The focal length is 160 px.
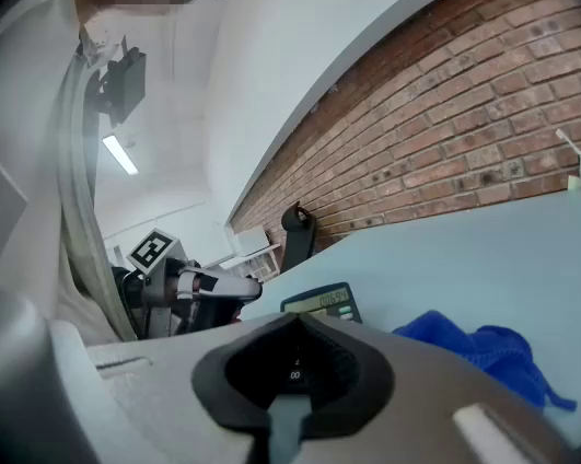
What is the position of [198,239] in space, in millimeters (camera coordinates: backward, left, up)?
(-3487, 2075, -160)

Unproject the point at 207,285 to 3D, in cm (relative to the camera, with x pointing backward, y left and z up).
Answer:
(-18.7, 10.2, -6.5)

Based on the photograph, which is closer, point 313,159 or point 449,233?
point 449,233

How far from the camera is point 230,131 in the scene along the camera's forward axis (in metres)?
1.47

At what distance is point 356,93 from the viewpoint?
548 millimetres

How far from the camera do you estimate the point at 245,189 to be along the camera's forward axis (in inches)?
69.42

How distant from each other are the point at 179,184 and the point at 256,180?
3.00m

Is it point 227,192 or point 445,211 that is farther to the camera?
point 227,192

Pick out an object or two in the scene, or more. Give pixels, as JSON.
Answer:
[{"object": "calculator", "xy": [322, 303]}, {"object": "cloth", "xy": [484, 351]}]

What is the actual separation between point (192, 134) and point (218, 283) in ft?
11.47

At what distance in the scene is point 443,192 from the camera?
43.0 centimetres

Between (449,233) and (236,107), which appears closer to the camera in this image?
(449,233)

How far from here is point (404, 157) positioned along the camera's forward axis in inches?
20.01

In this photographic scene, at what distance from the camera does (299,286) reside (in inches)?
18.01

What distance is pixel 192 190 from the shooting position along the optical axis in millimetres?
3551

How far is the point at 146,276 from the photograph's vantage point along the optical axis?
0.16 meters

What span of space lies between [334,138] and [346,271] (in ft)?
2.16

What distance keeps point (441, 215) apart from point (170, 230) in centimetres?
427.5
